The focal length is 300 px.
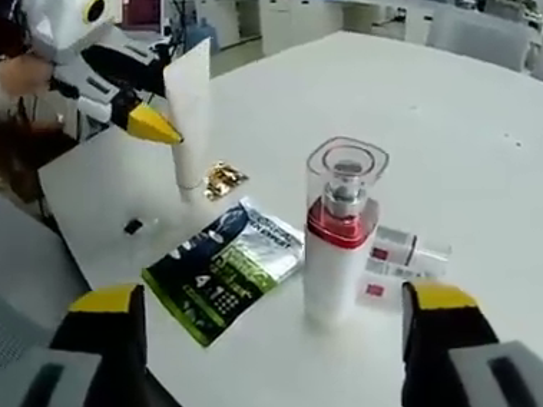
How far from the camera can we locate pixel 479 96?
1.830ft

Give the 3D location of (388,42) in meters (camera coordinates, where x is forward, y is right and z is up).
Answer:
(0.914, 0.429, 0.568)

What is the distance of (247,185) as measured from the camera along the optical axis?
398 mm

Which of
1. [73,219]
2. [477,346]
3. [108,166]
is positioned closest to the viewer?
[477,346]

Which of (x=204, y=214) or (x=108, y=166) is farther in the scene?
(x=108, y=166)

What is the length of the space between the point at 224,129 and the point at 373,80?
14.94 inches

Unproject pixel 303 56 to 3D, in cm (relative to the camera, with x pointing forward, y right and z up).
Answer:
(80.7, 9.3, 42.8)

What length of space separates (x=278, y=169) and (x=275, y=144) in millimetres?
67

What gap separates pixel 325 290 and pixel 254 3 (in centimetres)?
412.8

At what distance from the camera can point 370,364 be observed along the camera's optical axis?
0.22 m

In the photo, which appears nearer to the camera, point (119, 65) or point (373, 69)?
point (119, 65)

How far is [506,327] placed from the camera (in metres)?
0.21

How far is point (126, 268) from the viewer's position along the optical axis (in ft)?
1.00

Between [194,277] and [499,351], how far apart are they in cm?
27.6

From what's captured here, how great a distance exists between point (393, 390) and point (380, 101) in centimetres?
52.3

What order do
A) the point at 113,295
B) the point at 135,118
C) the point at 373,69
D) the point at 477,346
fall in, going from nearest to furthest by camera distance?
the point at 477,346 < the point at 113,295 < the point at 135,118 < the point at 373,69

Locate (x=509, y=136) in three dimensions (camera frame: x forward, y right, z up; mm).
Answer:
(431, 451, 105)

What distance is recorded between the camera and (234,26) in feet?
11.33

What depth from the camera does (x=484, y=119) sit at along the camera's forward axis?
1.571 ft

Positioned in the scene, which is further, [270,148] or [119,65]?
[270,148]

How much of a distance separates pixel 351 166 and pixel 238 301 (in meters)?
0.18

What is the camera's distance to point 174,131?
23.3 centimetres

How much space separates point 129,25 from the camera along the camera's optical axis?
0.61 meters
